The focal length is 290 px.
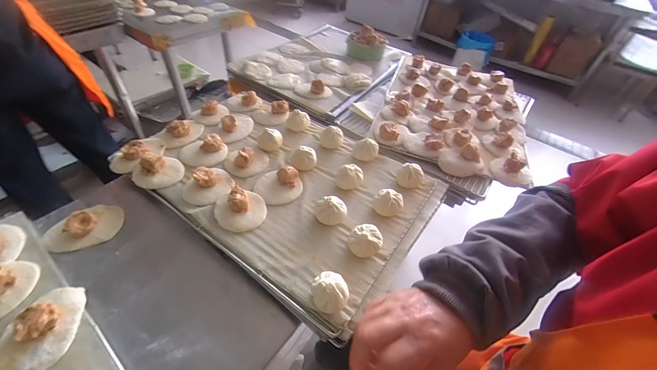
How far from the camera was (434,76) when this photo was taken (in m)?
0.980

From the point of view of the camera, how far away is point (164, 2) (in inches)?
54.76

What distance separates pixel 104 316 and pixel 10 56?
0.786 metres

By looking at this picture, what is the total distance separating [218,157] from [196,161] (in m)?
0.045

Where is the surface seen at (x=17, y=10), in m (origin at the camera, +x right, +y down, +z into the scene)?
(-0.790, -0.442, 0.726)

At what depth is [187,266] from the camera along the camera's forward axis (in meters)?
0.497

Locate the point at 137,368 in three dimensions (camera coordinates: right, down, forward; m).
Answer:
(-0.260, 0.249, 0.388)

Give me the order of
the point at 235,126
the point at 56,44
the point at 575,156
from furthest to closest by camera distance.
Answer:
the point at 575,156 > the point at 56,44 > the point at 235,126

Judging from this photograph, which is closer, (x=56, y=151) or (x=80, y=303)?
(x=80, y=303)

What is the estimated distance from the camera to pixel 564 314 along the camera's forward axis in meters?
0.251

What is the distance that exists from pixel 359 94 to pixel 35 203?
1166mm

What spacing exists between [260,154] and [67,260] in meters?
0.380

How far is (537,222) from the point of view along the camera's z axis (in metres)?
0.318

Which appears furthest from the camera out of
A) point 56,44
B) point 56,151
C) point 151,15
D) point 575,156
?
point 575,156

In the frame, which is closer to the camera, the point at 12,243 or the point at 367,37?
the point at 12,243

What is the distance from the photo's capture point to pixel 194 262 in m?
0.505

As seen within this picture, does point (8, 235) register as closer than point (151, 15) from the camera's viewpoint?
Yes

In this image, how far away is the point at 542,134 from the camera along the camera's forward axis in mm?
2279

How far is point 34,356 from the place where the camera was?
0.357 m

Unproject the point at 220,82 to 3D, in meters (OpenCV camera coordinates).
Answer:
(-0.719, -0.678, 1.901)

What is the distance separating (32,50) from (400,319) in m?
1.111

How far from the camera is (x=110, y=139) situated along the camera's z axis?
3.751 ft

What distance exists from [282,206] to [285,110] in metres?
0.318
